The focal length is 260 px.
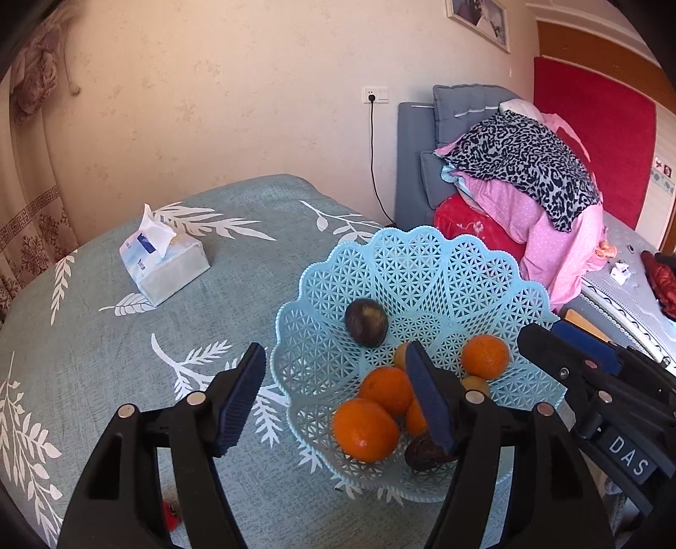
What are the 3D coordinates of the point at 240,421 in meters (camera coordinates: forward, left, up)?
(0.074, 0.032, -0.048)

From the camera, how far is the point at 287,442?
15.7 centimetres

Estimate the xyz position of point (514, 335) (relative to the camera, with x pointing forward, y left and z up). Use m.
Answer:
(0.178, -0.151, -0.047)

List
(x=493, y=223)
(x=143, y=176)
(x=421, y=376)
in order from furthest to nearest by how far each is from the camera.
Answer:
(x=493, y=223)
(x=143, y=176)
(x=421, y=376)

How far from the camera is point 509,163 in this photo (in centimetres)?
93.6

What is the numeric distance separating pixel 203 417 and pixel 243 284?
22.7 cm

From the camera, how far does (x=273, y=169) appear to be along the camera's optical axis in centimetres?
107.4

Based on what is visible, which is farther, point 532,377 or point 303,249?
point 303,249

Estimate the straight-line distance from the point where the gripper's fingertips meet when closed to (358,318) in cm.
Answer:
7.0

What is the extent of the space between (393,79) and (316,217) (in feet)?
4.172

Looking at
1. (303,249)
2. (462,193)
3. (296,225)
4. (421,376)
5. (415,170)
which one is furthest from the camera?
(415,170)

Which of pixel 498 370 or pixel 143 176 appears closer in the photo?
pixel 498 370

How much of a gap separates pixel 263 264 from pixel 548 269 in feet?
3.655

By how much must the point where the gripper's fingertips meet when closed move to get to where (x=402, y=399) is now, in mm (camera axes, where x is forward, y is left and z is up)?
(20, -43, -42)

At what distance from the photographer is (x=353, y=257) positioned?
0.228 m

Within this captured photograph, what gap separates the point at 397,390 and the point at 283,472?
97 millimetres

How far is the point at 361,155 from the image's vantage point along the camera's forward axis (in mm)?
1274

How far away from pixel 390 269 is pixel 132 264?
0.295m

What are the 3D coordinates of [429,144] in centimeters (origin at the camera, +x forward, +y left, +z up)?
(127.9, -53.7, 76.9)

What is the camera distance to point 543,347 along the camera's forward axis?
9.4 centimetres

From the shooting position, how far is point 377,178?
4.638 feet

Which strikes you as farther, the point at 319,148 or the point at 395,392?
the point at 319,148

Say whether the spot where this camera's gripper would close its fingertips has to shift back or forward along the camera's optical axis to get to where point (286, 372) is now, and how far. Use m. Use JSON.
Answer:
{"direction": "forward", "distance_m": 0.027}

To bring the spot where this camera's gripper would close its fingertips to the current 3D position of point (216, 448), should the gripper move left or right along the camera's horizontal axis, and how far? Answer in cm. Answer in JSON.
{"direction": "left", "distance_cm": 3.3}

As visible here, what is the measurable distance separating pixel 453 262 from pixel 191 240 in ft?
0.945

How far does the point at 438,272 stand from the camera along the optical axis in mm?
233

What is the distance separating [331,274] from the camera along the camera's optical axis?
0.219 meters
